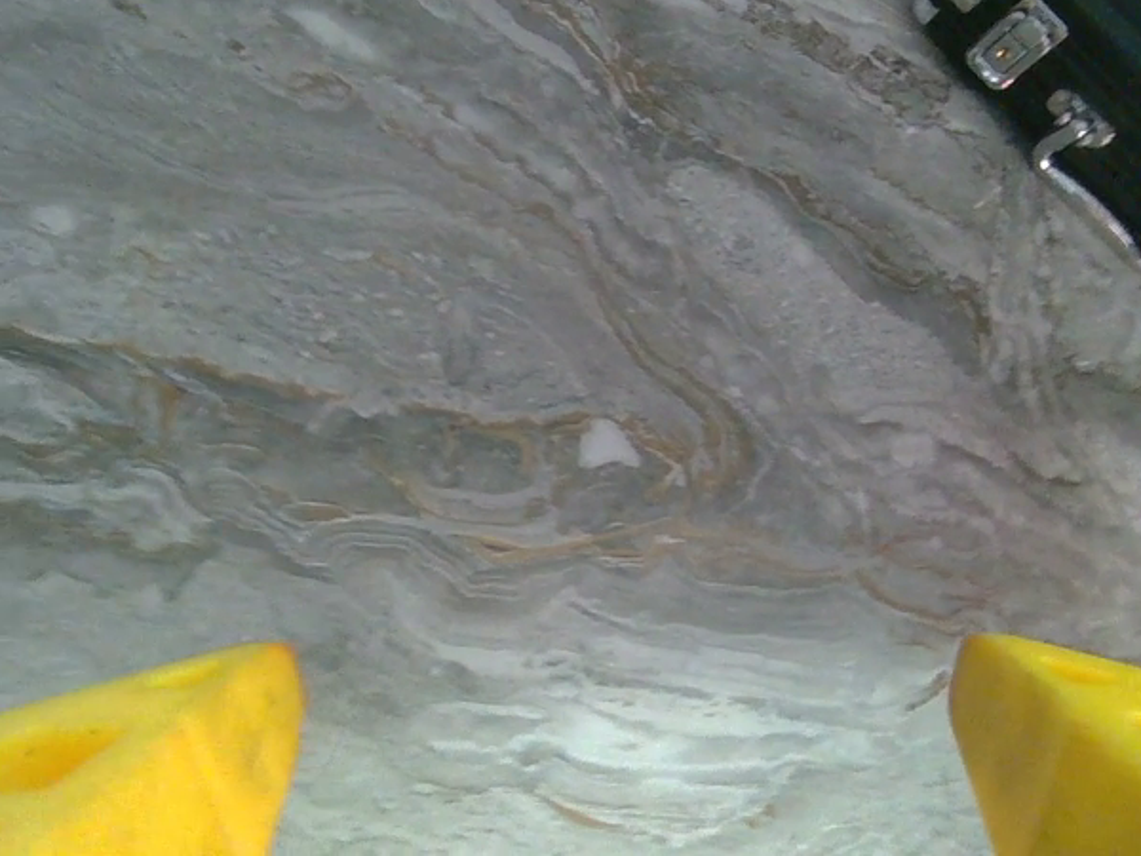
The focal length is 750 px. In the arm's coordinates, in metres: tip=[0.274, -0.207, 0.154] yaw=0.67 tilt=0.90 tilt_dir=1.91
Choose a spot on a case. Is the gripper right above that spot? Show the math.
Case: pixel (1082, 37)
Spot straight below the gripper: (439, 691)
Error right in the image ≈ 0.260 m
Error up in the image ≈ 0.284 m
Image right, in the arm's axes = (cos(yaw), sin(yaw)) = (cos(0.67), sin(0.67)) = (0.784, 0.621)
Image up, in the arm's axes = (-sin(yaw), cos(yaw)) = (-0.621, 0.784)
Move = error right × image right + error up × image up = 0.260 × (0.784, 0.621) + 0.284 × (-0.621, 0.784) = (0.027, 0.384) m
Goal = tip + move = (0.274, -0.207) + (0.027, 0.384) = (0.301, 0.177) m
Distance to move = √(0.027² + 0.384²) = 0.385 m
Lined up (within 0.02 m)? 0.385 ≥ 0.02, so no
